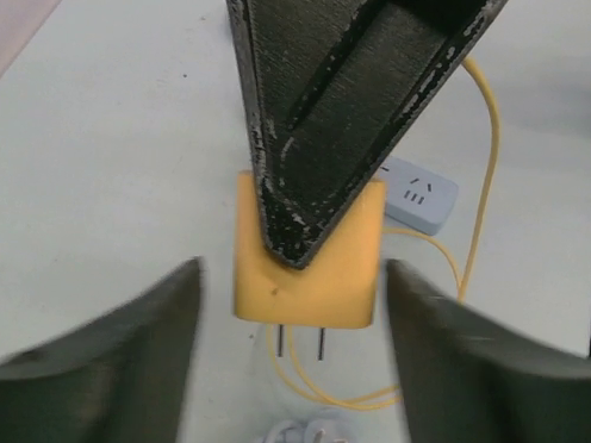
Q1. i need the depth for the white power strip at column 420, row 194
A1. 38.8 cm

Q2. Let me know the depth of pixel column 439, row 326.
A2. 9.3 cm

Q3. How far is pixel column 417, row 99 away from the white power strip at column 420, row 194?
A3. 29.1 cm

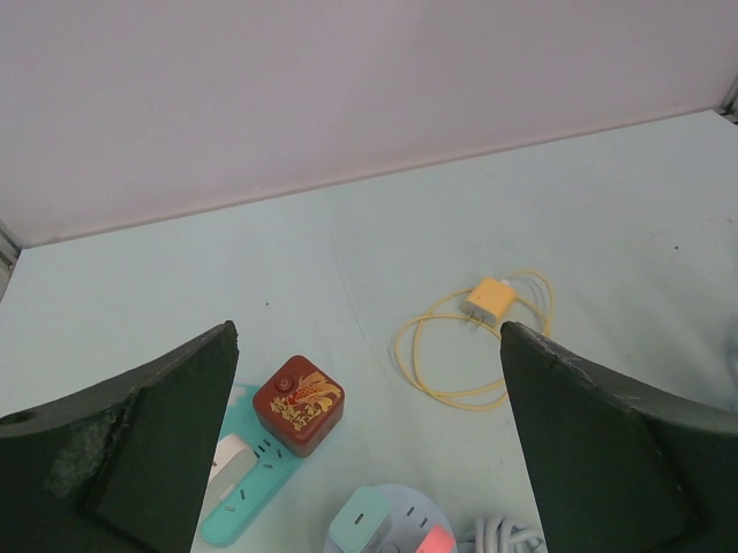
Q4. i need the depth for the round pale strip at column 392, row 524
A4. 34.1 cm

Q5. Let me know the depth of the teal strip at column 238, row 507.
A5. 35.7 cm

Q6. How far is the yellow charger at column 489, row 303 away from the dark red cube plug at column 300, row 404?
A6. 23.5 cm

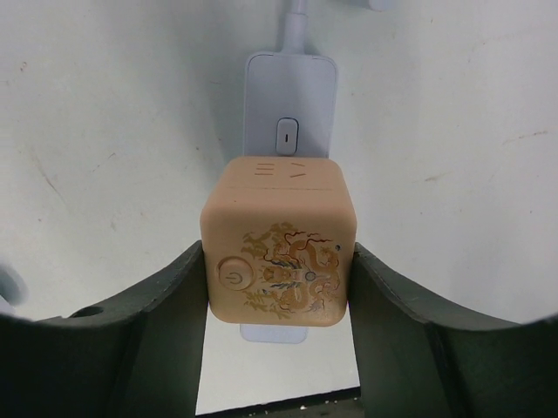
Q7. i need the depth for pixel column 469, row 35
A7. 17.2 cm

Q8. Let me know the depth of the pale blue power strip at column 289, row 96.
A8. 18.0 cm

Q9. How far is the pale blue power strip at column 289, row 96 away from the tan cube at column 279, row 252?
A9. 9.6 cm

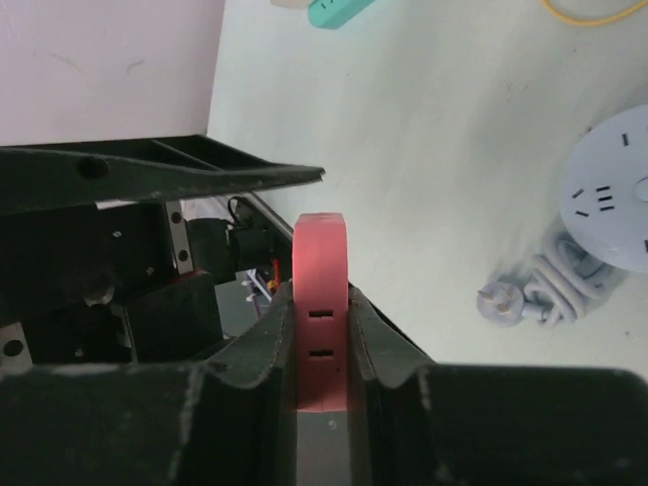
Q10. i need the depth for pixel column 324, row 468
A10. 54.0 cm

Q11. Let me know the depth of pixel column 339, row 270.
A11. 11.7 cm

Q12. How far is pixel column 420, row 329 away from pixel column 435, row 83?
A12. 24.1 cm

